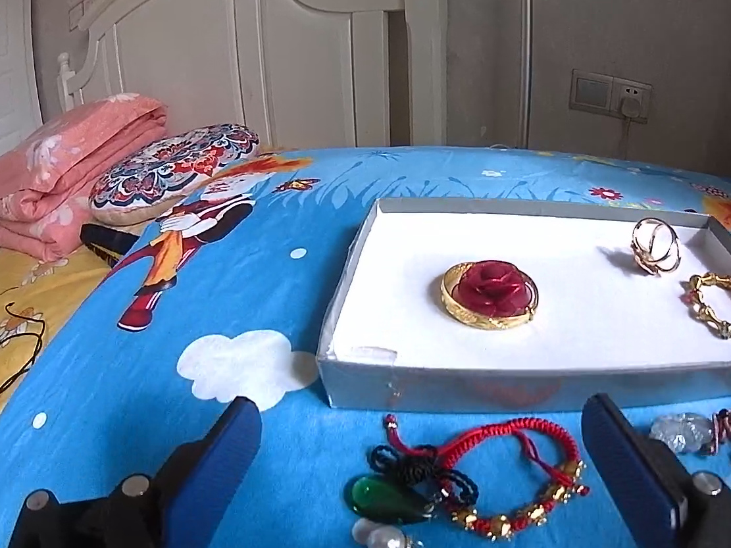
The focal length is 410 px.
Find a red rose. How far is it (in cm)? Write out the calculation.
Location: (490, 287)
Edges: (462, 274), (528, 303)
Size in pixels = √((528 - 462)² + (303 - 274)²) = 72 px
Physical size ≈ 4.2 cm
Depth = focal length · physical size / size in pixels = 410 · 4.2 / 72 = 23.9 cm
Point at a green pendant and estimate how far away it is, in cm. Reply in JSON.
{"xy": [377, 498], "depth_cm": 14.1}
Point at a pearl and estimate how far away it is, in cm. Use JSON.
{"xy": [384, 543], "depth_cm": 12.2}
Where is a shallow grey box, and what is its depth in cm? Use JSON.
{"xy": [351, 385], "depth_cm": 17.0}
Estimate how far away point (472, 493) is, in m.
0.137
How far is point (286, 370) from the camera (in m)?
0.203
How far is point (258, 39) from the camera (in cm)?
78.3
